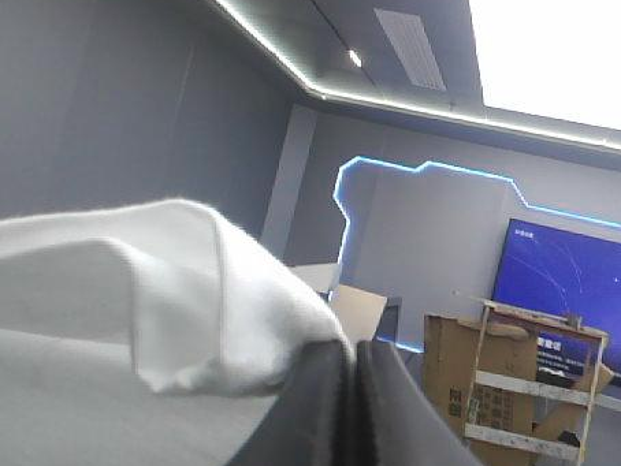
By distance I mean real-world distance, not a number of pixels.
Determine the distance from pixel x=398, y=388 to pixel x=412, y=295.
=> 5.3 m
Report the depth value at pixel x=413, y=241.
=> The camera is 5.4 m from pixel x=413, y=241.
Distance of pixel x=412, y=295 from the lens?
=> The camera is 5.4 m from pixel x=412, y=295.
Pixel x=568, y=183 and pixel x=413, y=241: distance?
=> Approximately 1.2 m.
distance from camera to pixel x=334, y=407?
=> 0.1 m from the camera.
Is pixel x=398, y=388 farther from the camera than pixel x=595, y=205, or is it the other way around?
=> Pixel x=595, y=205 is the more distant one.
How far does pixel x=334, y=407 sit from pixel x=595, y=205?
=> Close to 5.2 m.
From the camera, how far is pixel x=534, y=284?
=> I'd estimate 5.1 m.
